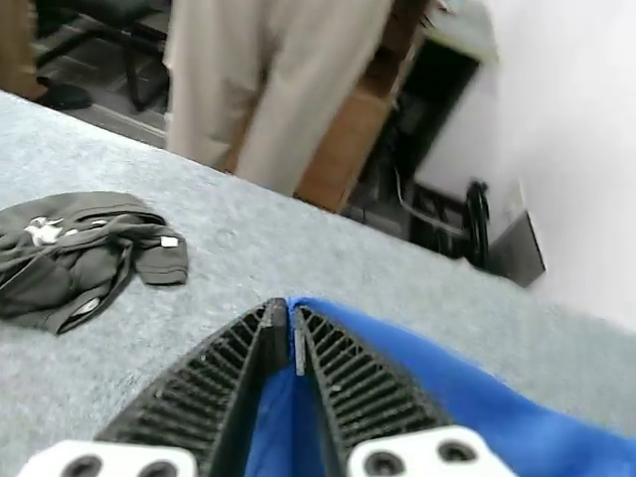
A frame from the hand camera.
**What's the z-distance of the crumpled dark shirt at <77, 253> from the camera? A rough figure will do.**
17 in

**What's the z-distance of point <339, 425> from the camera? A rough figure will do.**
3 in

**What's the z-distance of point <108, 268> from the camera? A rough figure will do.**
18 in

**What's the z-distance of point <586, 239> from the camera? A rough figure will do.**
41 in

